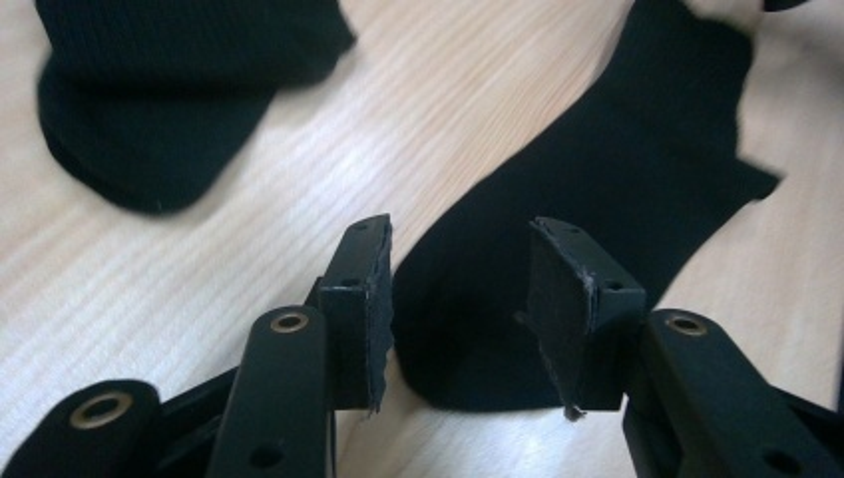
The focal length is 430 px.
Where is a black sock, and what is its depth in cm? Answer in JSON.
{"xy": [632, 172], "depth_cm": 18.4}
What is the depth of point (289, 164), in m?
0.158
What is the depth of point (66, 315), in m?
0.121
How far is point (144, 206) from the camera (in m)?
0.140
